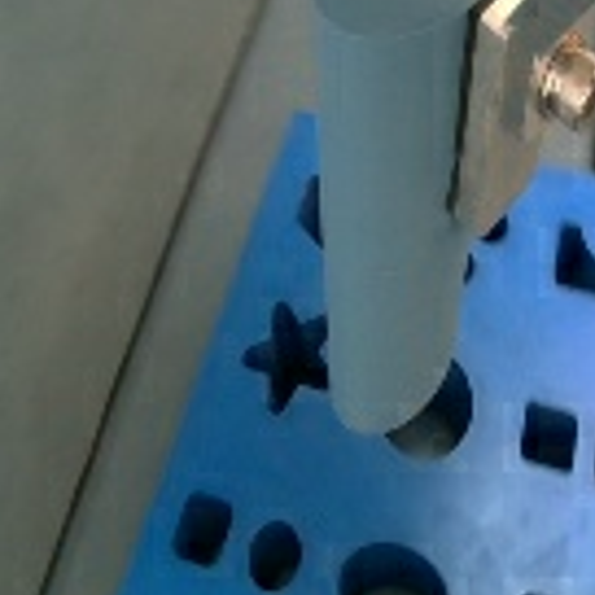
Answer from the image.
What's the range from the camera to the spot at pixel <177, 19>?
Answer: ~18 in
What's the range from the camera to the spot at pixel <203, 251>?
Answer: ~17 in
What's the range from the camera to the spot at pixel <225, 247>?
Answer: ~17 in
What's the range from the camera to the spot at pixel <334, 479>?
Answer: ~12 in
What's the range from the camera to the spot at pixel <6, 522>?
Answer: ~14 in
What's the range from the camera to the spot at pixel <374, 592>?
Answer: ~13 in
